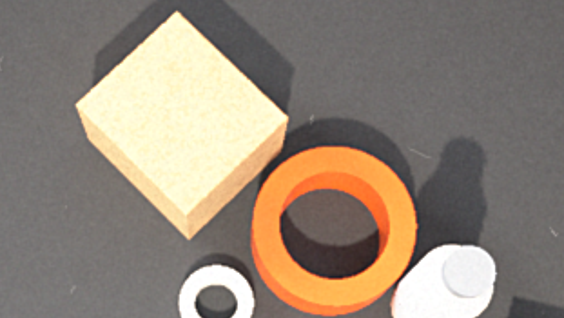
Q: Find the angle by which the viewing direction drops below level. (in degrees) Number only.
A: 74
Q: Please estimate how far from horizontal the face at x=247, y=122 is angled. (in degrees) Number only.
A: 0
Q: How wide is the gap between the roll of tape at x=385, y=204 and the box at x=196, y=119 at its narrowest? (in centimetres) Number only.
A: 1.4
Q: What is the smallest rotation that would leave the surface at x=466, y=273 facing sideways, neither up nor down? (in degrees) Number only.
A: 90
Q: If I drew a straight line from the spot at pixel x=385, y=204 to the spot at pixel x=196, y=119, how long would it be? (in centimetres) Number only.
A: 14.3
